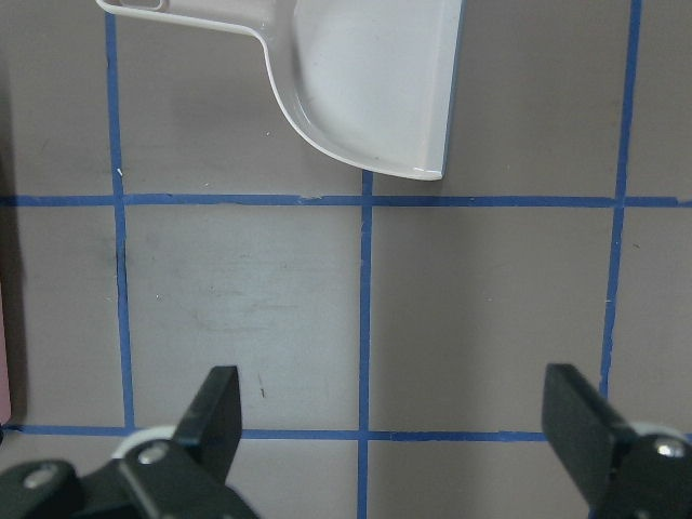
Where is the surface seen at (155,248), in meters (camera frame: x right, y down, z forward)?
(-0.193, -0.009, 0.489)

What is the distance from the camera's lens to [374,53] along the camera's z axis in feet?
1.501

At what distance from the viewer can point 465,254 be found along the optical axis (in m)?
0.484

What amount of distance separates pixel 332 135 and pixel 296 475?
34.2 cm

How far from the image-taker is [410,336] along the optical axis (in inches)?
19.53

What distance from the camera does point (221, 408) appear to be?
0.398 feet

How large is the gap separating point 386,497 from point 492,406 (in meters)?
0.145

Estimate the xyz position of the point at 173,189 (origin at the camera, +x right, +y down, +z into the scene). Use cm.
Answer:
(-17.2, -6.4, 48.1)

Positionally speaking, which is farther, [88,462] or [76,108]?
[88,462]

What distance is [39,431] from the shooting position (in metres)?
0.516

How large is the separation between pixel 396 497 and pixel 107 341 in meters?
0.332

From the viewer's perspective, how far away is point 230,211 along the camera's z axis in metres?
0.482

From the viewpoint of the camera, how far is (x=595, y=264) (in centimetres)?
48.3

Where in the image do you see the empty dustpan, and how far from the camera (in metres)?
(380, 87), 0.461 metres

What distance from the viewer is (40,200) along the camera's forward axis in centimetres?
48.4

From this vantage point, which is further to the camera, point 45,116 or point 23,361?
point 23,361

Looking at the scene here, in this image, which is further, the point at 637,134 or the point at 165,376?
the point at 165,376

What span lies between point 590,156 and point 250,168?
0.318m
